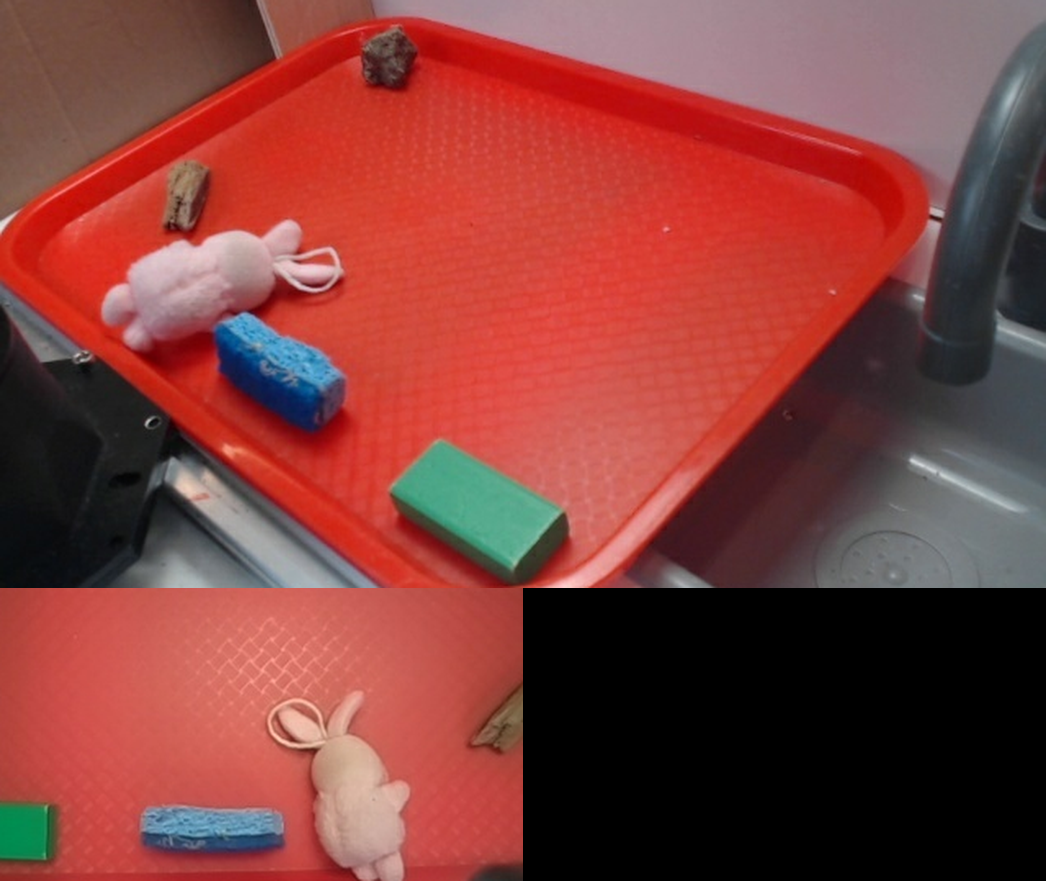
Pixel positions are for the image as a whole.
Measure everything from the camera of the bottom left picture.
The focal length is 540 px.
What width must the gripper clear to close on the blue sponge at pixel (212,827)? Round it. Tell me briefly.
Approximately 1 in.
Please estimate how far the blue sponge at pixel (212,827) lies from the pink plush bunny at pixel (356,806). Round it. Tell me briefly.
Roughly 3 in in a straight line.
The blue sponge at pixel (212,827) — how long is it? Round it. Tell me briefly.
close to 3 in
